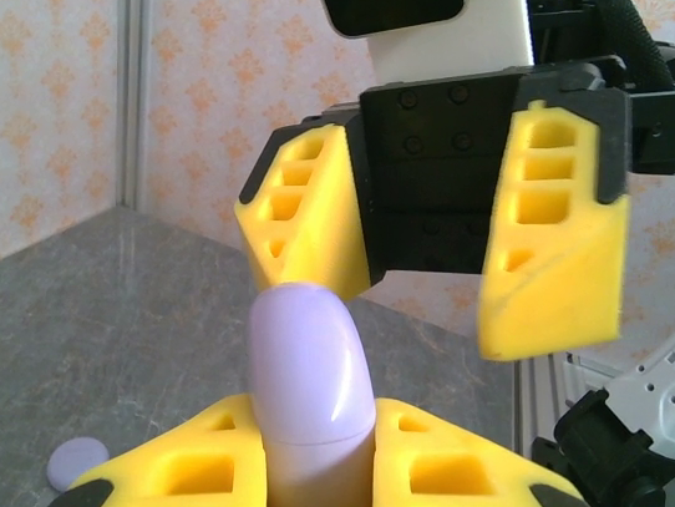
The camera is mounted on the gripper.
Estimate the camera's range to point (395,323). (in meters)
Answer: 0.734
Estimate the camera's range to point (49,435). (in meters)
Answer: 0.446
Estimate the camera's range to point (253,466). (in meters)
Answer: 0.067
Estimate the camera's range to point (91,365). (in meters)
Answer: 0.529
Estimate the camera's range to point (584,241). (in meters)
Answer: 0.095
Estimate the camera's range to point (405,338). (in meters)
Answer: 0.709
